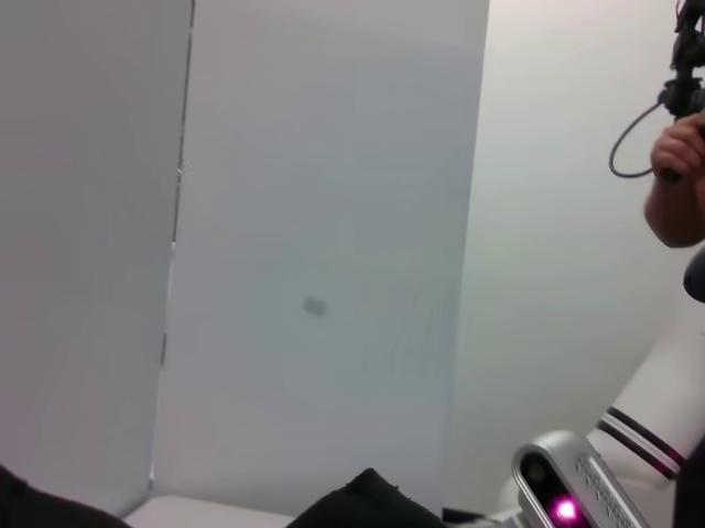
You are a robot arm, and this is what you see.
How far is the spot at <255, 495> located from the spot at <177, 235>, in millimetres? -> 363 mm
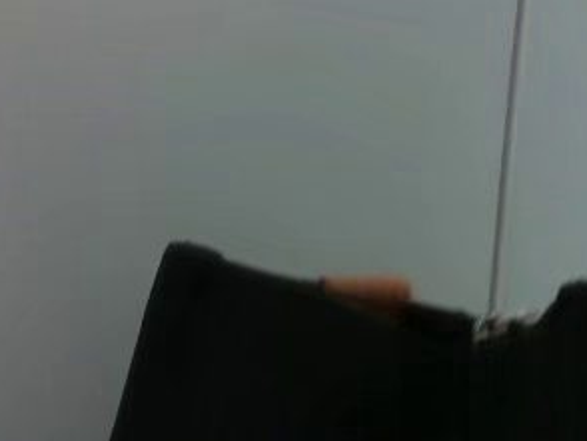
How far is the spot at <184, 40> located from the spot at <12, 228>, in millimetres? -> 78 mm
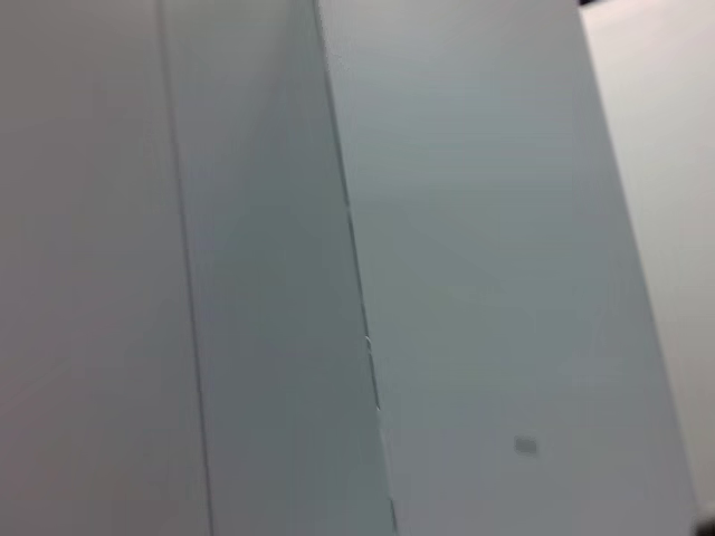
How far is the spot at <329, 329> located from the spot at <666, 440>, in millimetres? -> 466 mm
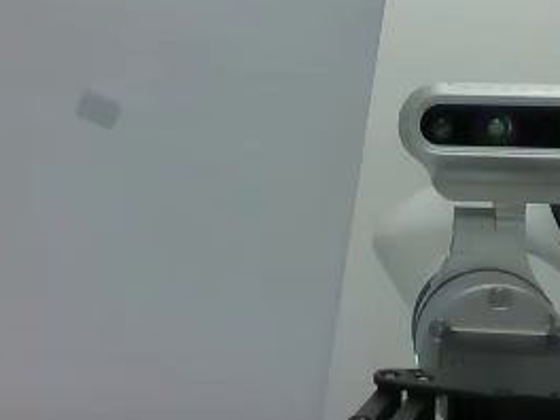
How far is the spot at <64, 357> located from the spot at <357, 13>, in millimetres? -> 333 mm
